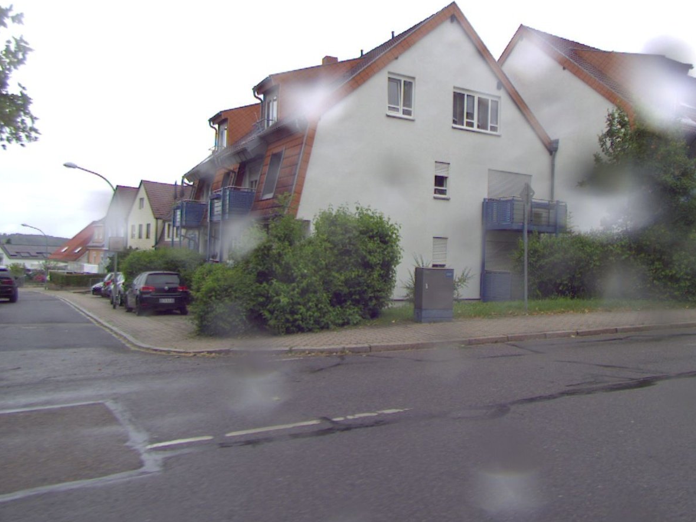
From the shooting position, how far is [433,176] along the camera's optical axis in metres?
22.9

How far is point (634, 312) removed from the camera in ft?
44.9

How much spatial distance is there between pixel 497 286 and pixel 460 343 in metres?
12.7

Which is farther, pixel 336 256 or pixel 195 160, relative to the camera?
pixel 195 160

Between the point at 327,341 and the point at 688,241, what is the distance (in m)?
13.0

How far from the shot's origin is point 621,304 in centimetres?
1527

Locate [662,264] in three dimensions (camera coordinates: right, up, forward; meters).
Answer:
(9.39, -0.08, 17.29)

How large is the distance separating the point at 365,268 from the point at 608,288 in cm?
985

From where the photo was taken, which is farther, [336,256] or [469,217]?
[469,217]

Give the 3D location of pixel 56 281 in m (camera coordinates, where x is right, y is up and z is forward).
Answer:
(-24.68, -1.64, 49.57)

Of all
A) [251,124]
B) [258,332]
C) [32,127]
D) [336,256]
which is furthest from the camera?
[251,124]

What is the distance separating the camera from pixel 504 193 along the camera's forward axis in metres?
23.7

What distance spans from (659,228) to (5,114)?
1721 centimetres

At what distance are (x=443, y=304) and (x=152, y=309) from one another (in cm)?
1252

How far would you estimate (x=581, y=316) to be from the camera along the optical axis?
12999 millimetres

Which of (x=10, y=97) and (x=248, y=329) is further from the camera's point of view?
(x=248, y=329)

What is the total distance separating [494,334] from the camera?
10.6 m

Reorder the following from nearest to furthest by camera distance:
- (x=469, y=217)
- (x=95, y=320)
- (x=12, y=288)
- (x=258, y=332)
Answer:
1. (x=258, y=332)
2. (x=95, y=320)
3. (x=469, y=217)
4. (x=12, y=288)

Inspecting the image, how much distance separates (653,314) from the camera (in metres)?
13.5

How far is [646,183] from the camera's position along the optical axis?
1743 cm

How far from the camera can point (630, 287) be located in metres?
17.7

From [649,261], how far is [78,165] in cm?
2129

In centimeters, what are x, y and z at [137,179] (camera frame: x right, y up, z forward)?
(-2258, 844, 6232)
